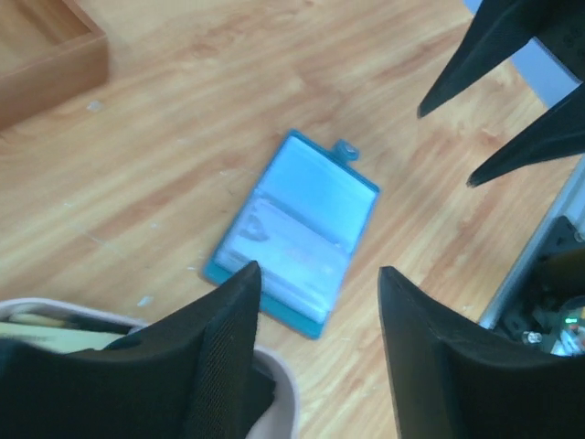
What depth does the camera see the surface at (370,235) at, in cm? 36.1
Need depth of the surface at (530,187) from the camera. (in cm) 47.7
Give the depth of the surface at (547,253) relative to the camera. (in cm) 43.1
